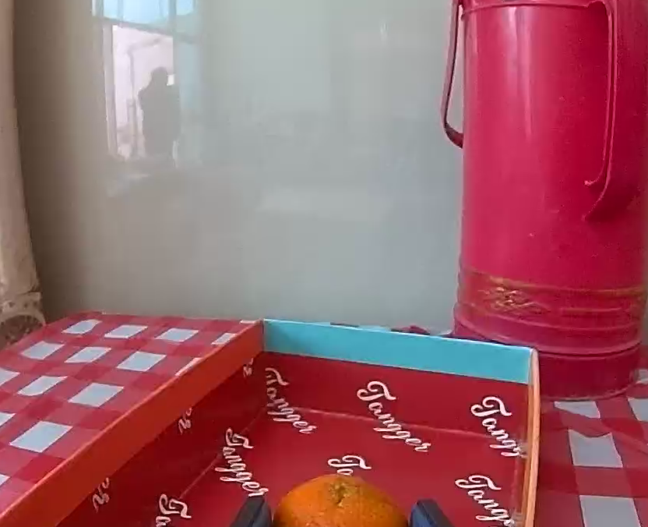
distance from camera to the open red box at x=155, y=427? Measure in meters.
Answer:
0.252
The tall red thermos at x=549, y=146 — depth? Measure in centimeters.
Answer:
33.8
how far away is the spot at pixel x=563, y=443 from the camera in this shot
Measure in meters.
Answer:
0.308
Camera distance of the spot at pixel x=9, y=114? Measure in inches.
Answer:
21.7
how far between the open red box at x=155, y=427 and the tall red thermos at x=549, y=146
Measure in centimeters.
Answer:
27.6
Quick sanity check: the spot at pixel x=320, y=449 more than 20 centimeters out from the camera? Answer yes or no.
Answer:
Yes.
